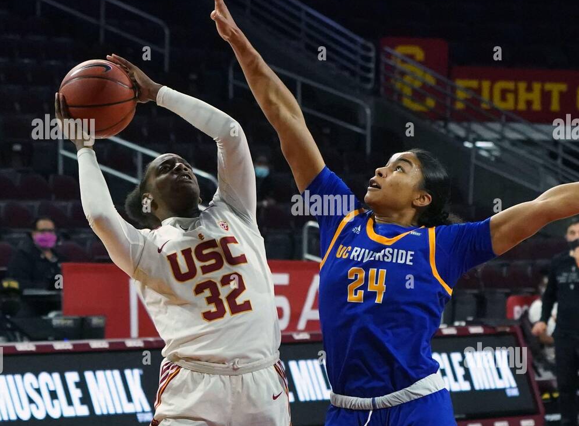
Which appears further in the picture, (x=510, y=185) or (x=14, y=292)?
(x=510, y=185)

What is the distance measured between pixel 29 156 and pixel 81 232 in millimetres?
1785

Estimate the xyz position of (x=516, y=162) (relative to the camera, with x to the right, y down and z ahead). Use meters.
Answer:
(3.46, -0.76, 16.14)

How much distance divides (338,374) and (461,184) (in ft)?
38.5

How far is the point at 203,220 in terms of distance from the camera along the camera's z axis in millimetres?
4165

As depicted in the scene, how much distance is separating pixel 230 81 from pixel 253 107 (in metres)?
0.61

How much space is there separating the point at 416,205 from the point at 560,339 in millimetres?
5148

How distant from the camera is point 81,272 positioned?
8525 millimetres

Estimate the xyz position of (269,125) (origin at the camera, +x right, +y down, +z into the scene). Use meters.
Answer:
(-0.26, -1.12, 13.73)

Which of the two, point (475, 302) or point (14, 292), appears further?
point (475, 302)

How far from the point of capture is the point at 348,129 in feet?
50.4

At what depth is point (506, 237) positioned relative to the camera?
3.49m

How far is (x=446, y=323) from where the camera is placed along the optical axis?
11106mm

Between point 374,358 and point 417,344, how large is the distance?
16cm

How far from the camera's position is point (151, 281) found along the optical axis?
4008mm

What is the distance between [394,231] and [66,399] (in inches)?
153

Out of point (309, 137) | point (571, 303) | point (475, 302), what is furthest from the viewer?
point (475, 302)

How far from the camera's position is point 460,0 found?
59.4 feet

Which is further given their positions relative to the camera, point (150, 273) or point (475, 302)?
point (475, 302)

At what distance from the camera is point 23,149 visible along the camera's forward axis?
12.5 meters

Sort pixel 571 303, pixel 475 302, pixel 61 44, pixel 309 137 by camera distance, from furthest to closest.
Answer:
1. pixel 61 44
2. pixel 475 302
3. pixel 571 303
4. pixel 309 137

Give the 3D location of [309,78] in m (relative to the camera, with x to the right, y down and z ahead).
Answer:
(0.29, -2.02, 16.03)

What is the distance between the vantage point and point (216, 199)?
4294 millimetres
